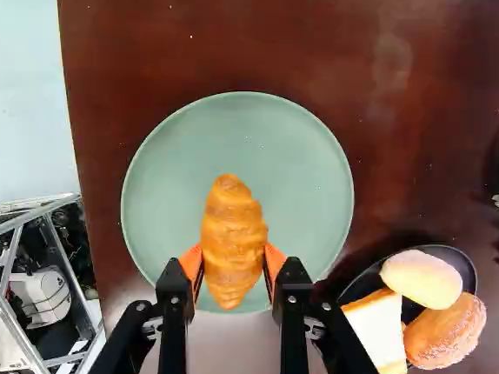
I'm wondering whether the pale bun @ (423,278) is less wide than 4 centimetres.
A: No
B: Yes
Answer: A
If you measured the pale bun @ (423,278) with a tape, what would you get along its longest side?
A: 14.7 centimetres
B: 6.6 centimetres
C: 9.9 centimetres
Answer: C
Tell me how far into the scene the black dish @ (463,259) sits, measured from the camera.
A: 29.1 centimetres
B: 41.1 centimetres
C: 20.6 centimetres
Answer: A
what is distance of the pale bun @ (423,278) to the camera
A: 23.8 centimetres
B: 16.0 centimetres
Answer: A
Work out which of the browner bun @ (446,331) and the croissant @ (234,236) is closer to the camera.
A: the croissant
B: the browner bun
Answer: A
